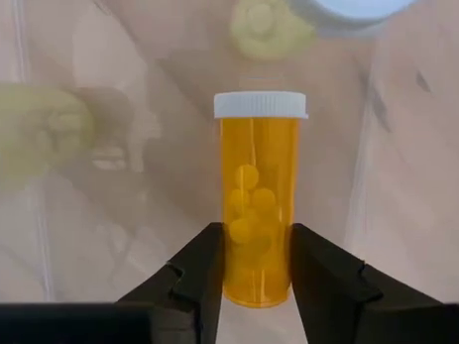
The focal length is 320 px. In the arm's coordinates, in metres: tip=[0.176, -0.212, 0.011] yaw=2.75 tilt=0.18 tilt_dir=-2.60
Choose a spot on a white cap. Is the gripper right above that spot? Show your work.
White cap: at (260, 103)
Spot straight below the gripper: (259, 234)
Error right in the picture ≈ -0.004 m
Error up in the picture ≈ 0.043 m
Picture right, in the arm's axes = (cos(yaw), sin(yaw)) = (cos(2.75), sin(2.75)) = (-0.924, 0.382)
Picture up, in the arm's axes = (-sin(yaw), cos(yaw)) = (-0.382, -0.924)
Move = error right × picture right + error up × picture up = -0.004 × (-0.924, 0.382) + 0.043 × (-0.382, -0.924) = (-0.013, -0.041) m
New position = tip + move = (0.176, -0.212) + (-0.013, -0.041) = (0.163, -0.253) m
Length of the move = √((-0.013)² + (-0.041)²) = 0.043 m
Lined up (within 0.02 m)? 0.043 ≥ 0.02, so no
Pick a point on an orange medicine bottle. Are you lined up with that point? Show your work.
Orange medicine bottle: at (258, 199)
Spot straight below the gripper: (259, 234)
Error right in the picture ≈ -0.004 m
Error up in the picture ≈ 0.017 m
Picture right, in the arm's axes = (cos(yaw), sin(yaw)) = (cos(2.75), sin(2.75)) = (-0.924, 0.382)
Picture up, in the arm's axes = (-sin(yaw), cos(yaw)) = (-0.382, -0.924)
Move = error right × picture right + error up × picture up = -0.004 × (-0.924, 0.382) + 0.017 × (-0.382, -0.924) = (-0.003, -0.017) m
New position = tip + move = (0.176, -0.212) + (-0.003, -0.017) = (0.173, -0.229) m
Length of the move = √((-0.003)² + (-0.017)²) = 0.017 m
Lined up (within 0.02 m)? 0.017 < 0.02, so yes
